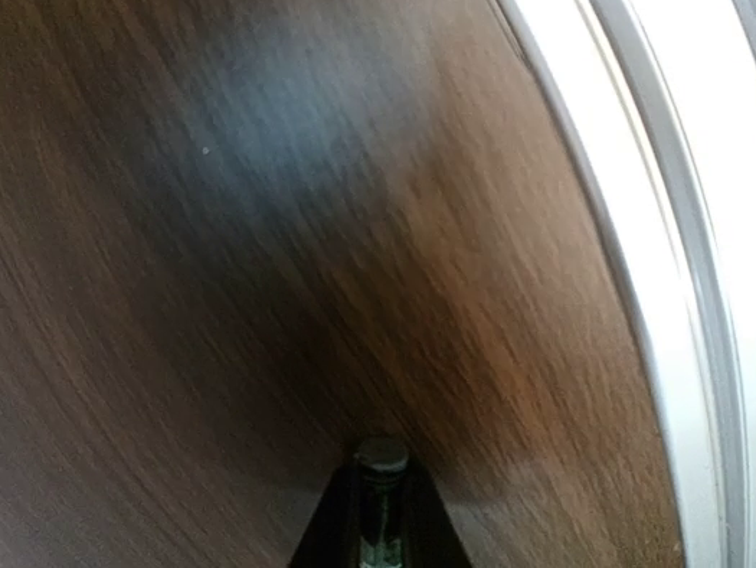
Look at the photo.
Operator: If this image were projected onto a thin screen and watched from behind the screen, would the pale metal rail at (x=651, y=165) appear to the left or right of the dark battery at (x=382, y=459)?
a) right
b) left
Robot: b
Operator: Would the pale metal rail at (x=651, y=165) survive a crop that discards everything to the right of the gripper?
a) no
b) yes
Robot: a
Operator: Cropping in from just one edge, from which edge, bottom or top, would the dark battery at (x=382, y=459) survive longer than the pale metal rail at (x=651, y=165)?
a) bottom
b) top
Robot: b
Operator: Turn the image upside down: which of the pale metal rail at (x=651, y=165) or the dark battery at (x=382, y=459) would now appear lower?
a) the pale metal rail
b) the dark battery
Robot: a
